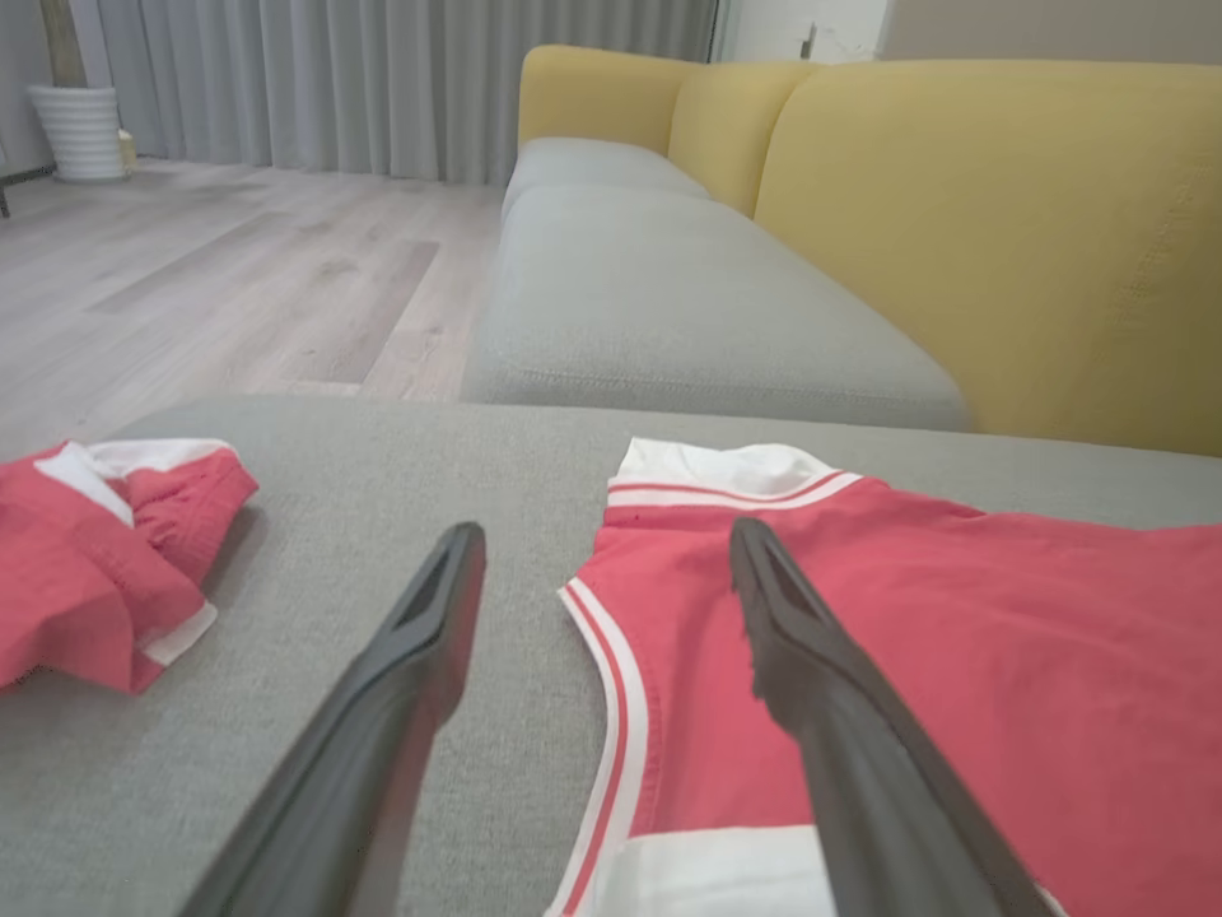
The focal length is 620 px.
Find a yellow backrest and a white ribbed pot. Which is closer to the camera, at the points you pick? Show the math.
Yellow backrest: at (1114, 224), depth ≈ 57.8 cm
White ribbed pot: at (73, 110), depth ≈ 246.8 cm
Comparison: 57.8 < 246.8
Closer: yellow backrest
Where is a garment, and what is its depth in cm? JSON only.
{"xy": [33, 571], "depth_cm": 20.5}
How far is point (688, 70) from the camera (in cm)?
247.7
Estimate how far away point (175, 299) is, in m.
1.577
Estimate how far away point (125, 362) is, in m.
1.261
